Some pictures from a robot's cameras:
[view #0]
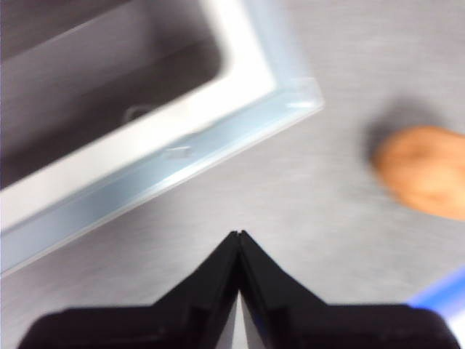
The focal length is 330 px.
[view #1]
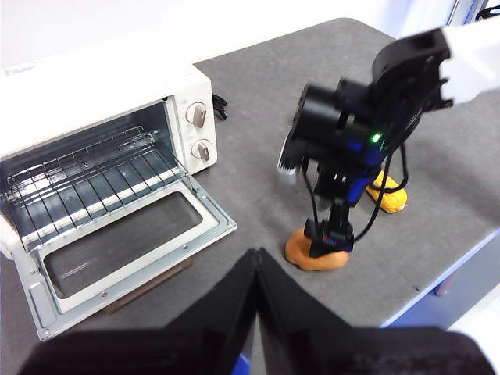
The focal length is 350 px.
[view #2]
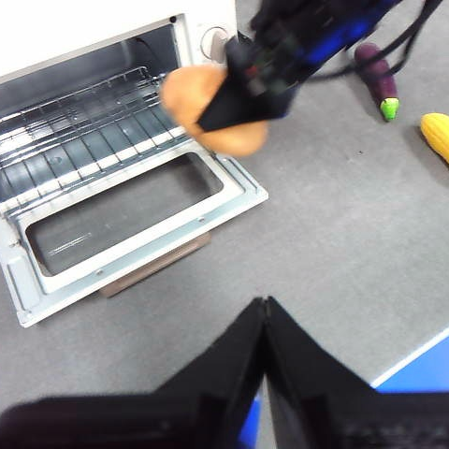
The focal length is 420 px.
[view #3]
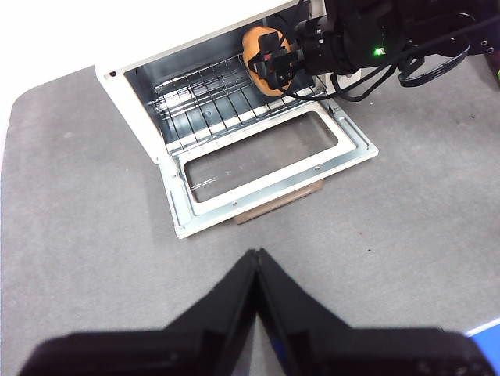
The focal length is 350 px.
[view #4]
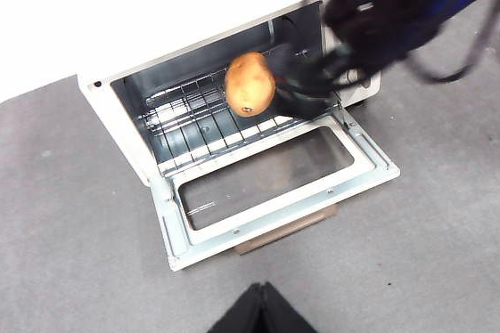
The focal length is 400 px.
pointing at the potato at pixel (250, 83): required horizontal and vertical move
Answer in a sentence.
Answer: The planar move that aligns the end effector with the potato at pixel (250, 83) is 1.4 centimetres to the left and 4.9 centimetres up.
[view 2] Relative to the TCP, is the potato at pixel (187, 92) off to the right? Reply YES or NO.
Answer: NO.
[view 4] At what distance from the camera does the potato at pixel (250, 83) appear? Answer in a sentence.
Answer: Along the camera's viewing axis, the potato at pixel (250, 83) is 48.0 centimetres out.
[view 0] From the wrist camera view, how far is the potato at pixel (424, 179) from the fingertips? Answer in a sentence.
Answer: Measured from the fingertips, the potato at pixel (424, 179) is 18.3 centimetres away.
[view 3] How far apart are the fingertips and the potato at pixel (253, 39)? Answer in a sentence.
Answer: Measured at the fingertips, my distance to the potato at pixel (253, 39) is 44.1 centimetres.
